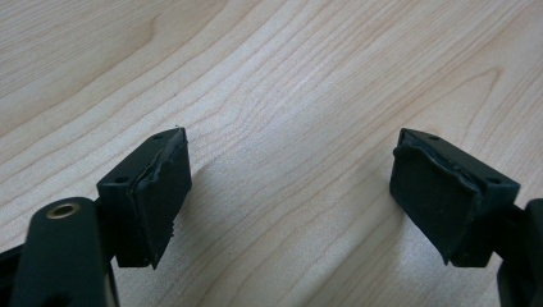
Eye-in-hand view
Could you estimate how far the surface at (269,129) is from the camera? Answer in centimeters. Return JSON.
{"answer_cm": 11.1}
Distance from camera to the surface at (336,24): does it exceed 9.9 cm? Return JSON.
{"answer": true}
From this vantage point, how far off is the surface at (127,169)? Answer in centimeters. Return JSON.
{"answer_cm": 6.7}
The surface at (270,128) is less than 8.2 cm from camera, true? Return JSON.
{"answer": false}
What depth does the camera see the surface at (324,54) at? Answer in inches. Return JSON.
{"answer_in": 5.0}
